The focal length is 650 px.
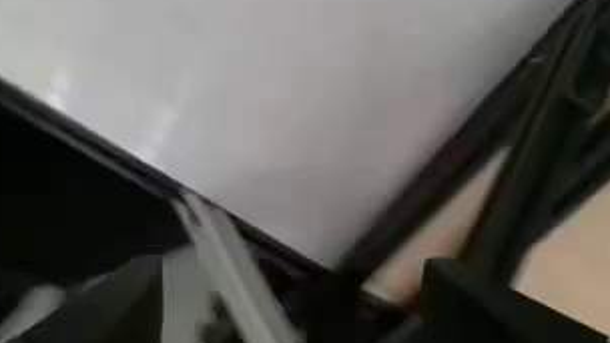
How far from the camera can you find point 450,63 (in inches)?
13.71

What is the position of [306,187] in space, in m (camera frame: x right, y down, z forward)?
(0.000, 0.010, 0.406)

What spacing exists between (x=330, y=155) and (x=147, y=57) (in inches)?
4.86

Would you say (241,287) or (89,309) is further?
(241,287)

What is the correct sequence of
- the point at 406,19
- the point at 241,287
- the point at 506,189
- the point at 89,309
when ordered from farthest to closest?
the point at 241,287 > the point at 406,19 > the point at 506,189 > the point at 89,309

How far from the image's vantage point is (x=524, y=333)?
0.079 meters

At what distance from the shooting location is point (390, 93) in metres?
0.363

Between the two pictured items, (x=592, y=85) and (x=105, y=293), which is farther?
(x=592, y=85)

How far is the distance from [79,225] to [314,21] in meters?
0.234

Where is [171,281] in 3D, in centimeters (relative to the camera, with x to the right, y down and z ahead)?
(-9.9, 8.1, 47.0)

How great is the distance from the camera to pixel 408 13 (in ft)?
1.110

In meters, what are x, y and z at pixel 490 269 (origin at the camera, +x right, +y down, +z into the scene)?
(0.075, 0.040, 0.272)

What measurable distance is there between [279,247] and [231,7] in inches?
6.45

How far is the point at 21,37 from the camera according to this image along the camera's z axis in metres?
0.386

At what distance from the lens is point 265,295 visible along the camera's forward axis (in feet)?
1.303

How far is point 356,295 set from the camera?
41.1 centimetres

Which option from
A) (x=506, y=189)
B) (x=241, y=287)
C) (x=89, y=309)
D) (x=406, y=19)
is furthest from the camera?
(x=241, y=287)

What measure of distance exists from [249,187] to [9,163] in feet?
0.582

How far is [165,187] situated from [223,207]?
0.134ft

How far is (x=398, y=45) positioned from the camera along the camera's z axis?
0.348m

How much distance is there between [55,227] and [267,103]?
201 mm

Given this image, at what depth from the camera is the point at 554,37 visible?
0.325m

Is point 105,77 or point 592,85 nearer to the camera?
point 592,85
